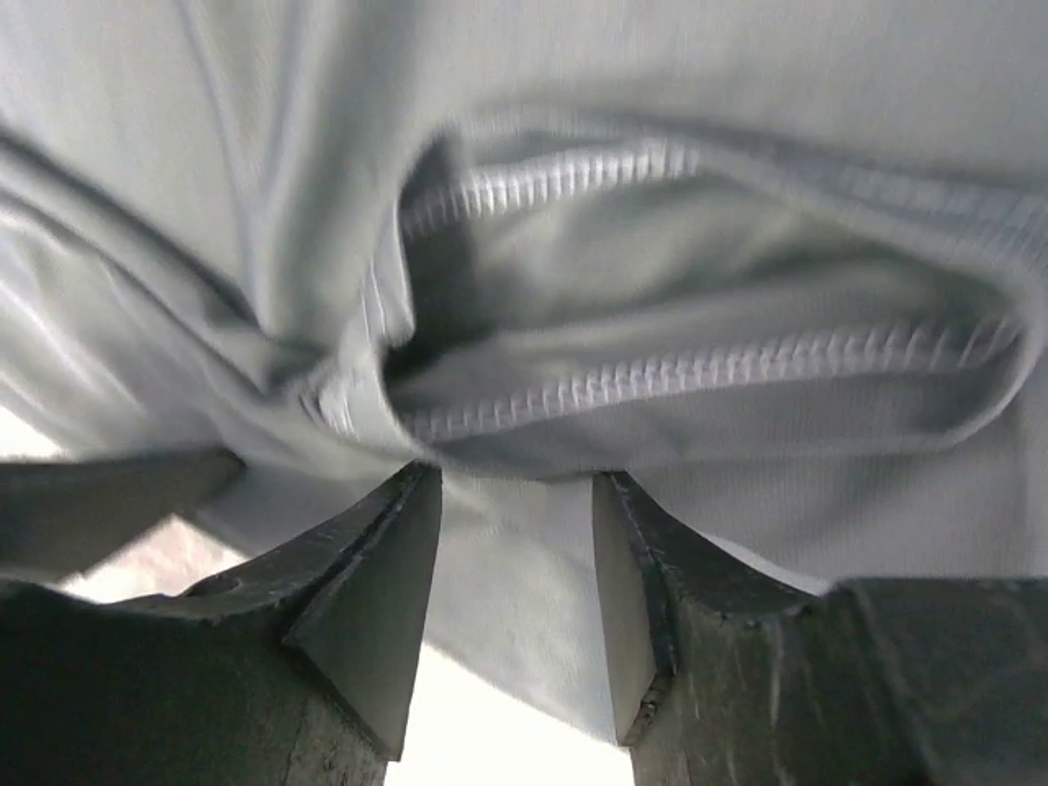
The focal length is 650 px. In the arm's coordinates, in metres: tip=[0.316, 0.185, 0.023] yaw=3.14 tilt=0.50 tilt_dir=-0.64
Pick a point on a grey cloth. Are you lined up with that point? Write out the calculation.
Grey cloth: at (688, 279)
Spot straight below the gripper: (514, 469)
Gap right in the picture ≈ 0.032 m
Gap up in the picture ≈ 0.048 m
Picture right, in the arm's axes = (cos(yaw), sin(yaw)) = (cos(3.14), sin(3.14)) = (-1.000, 0.002)
Picture up, in the arm's axes = (-sin(yaw), cos(yaw)) = (-0.002, -1.000)
Move = gap right · picture right + gap up · picture up = 0.032 · (-1.000, 0.002) + 0.048 · (-0.002, -1.000) = (-0.032, -0.048) m
Target = tip + move = (0.316, 0.185) + (-0.032, -0.048) = (0.284, 0.137) m
Length of the move = √((-0.032)² + (-0.048)²) = 0.058 m
Lined up (within 0.02 m)? 0.058 ≥ 0.02, so no
